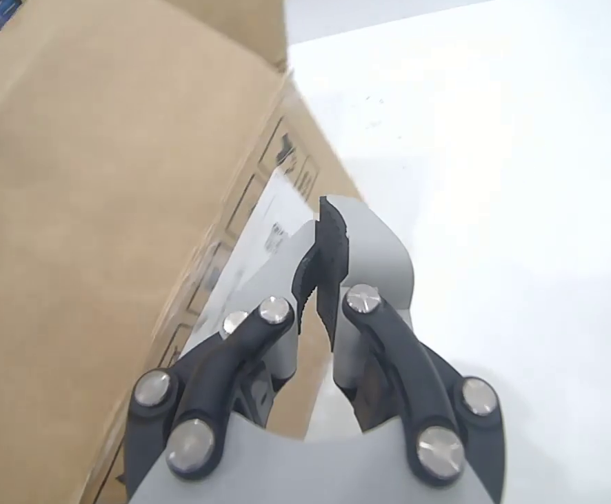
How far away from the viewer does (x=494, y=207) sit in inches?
9.85

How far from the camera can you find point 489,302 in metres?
0.228

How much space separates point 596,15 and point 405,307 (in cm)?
39.5

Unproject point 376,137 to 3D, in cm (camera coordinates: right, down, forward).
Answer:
(7.3, -12.3, 34.0)

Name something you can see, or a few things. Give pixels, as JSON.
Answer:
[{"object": "box", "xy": [133, 174]}]

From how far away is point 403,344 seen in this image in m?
0.077

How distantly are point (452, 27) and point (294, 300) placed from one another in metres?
0.420

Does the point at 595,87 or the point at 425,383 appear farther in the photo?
the point at 595,87

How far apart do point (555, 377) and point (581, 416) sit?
24 mm

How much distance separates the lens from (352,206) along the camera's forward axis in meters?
0.112

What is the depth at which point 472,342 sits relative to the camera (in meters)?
0.224

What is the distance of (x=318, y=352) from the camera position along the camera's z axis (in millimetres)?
240

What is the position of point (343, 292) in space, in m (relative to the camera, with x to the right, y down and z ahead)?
(0.010, 0.011, 0.093)

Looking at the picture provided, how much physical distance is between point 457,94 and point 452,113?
2.6 centimetres

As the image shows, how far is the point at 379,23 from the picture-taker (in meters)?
1.489

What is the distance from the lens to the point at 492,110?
11.21 inches

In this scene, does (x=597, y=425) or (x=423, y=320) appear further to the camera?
(x=423, y=320)

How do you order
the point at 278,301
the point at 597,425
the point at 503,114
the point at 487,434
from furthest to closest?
1. the point at 503,114
2. the point at 597,425
3. the point at 278,301
4. the point at 487,434
